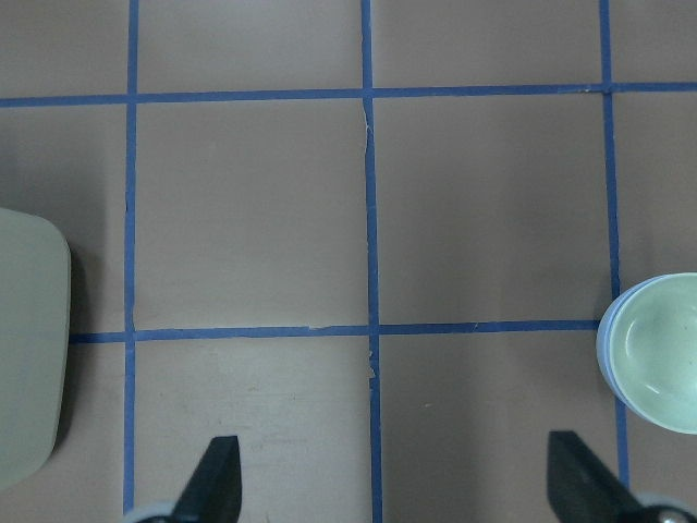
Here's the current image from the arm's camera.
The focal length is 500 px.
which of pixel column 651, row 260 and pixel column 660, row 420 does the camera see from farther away pixel column 651, row 260
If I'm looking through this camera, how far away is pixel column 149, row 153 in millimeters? 506
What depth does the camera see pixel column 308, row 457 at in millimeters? 487
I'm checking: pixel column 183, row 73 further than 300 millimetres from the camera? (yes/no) Yes
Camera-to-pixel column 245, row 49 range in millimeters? 513
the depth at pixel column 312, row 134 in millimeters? 507
